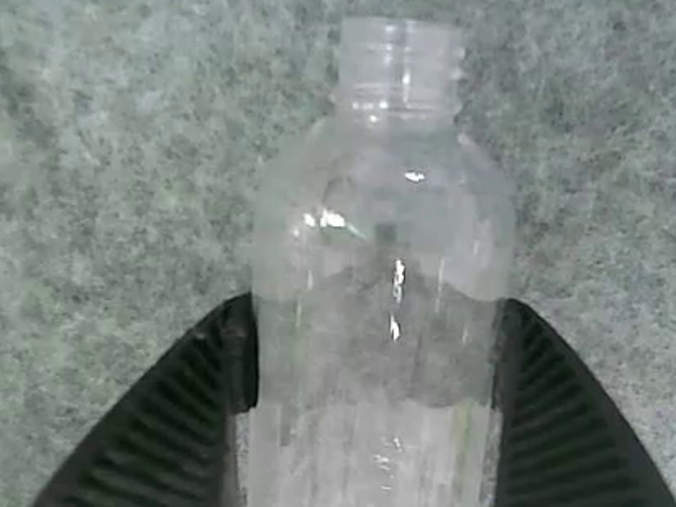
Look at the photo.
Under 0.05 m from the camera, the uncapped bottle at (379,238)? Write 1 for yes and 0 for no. 0
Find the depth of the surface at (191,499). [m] Approximately 0.090 m
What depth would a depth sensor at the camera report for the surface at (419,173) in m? Approximately 0.125 m
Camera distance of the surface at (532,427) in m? Approximately 0.100 m
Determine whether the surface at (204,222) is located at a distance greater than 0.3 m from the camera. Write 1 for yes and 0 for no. 0
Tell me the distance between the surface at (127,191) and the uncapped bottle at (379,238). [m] Approximately 0.045 m
